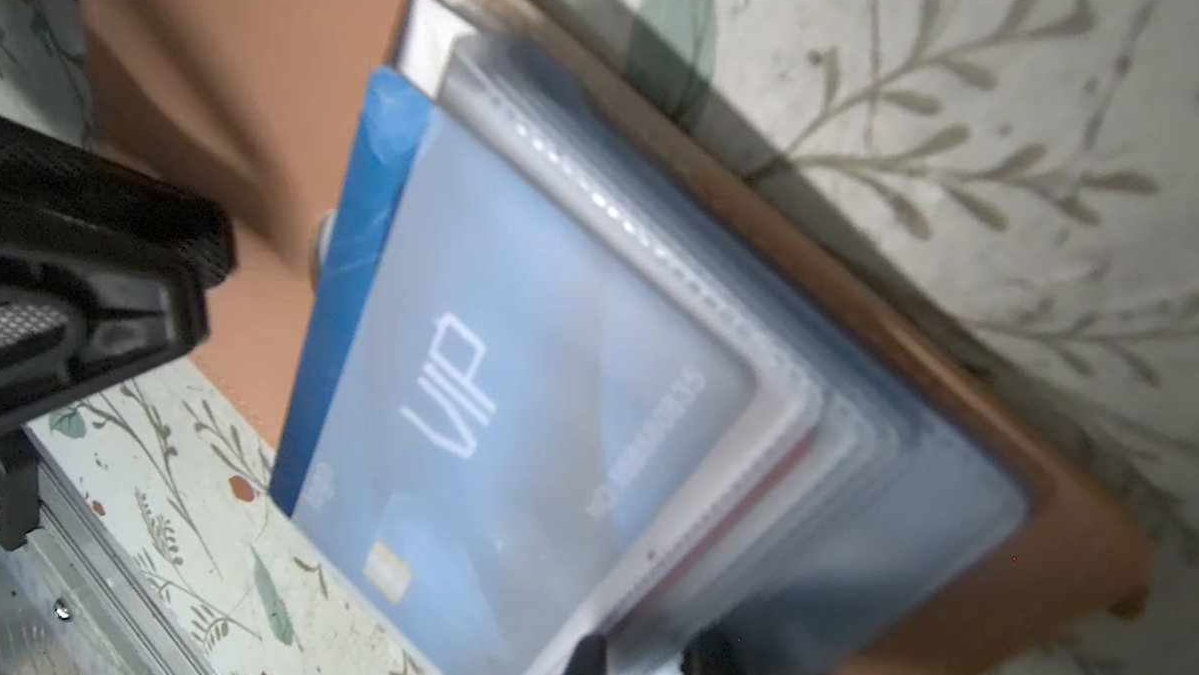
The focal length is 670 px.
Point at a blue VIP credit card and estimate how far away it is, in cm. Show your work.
Pixel: (521, 398)
Edge pixels: (319, 292), (631, 548)
Size in pixels = sqrt((631 - 319)^2 + (548 - 292)^2) = 404 px
Real size: about 5.5 cm
Distance = focal length * real size / size in pixels = 670 * 5.5 / 404 = 9.1 cm
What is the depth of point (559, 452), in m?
0.086
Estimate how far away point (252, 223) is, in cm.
11.5
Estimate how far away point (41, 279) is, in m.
0.093
